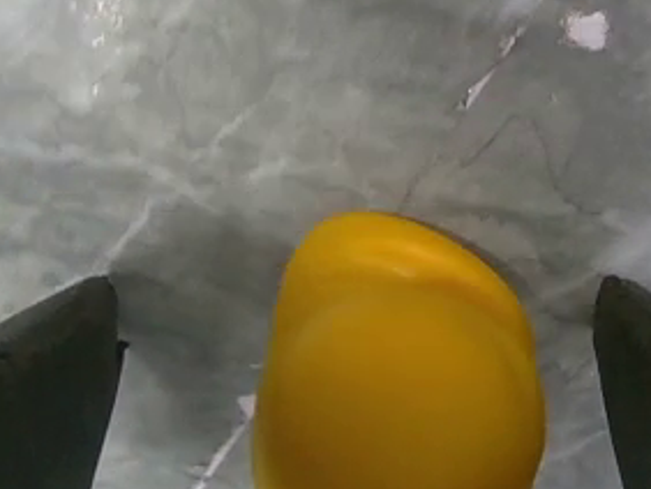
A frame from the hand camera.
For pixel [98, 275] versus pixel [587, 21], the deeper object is pixel [98, 275].
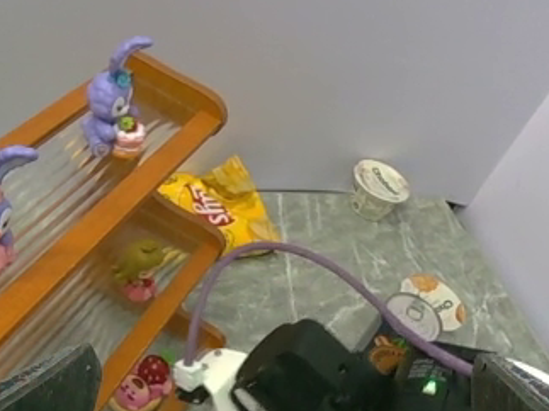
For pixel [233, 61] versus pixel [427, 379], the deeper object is pixel [233, 61].
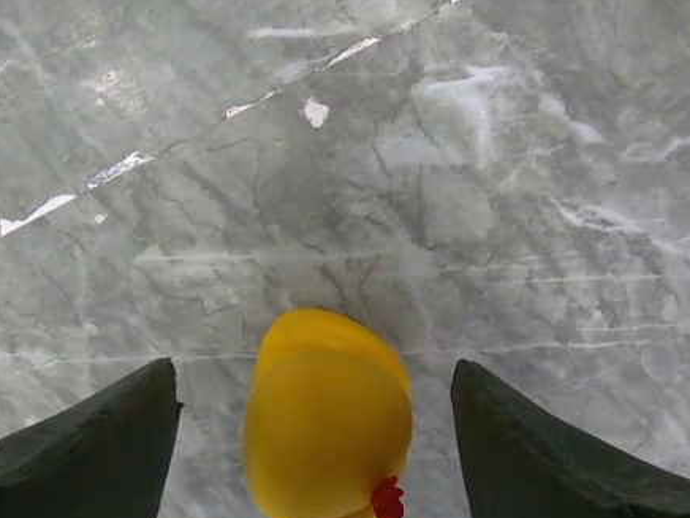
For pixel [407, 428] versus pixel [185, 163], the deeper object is pixel [185, 163].
